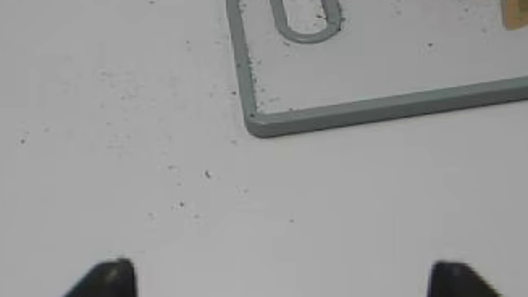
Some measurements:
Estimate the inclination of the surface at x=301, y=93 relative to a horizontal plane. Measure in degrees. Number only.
0

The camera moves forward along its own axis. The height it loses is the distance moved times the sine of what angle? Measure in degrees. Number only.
53

